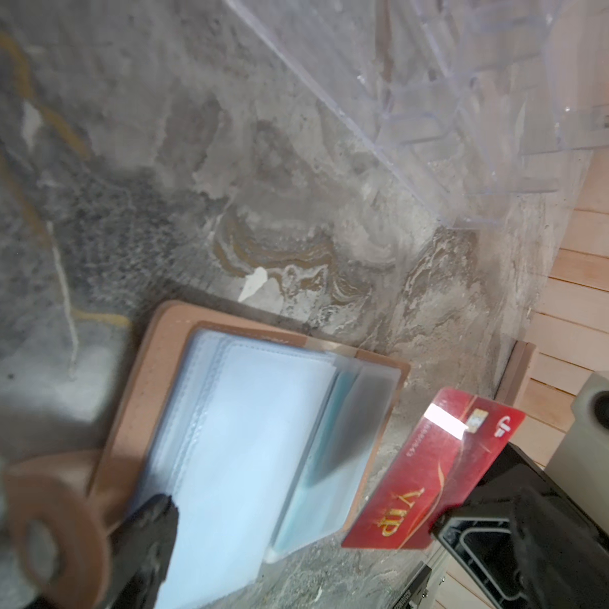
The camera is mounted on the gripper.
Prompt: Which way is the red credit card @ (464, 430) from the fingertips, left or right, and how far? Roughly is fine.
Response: 2 inches to the right.

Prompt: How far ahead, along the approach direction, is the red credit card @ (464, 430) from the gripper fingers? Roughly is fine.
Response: Approximately 2 inches.

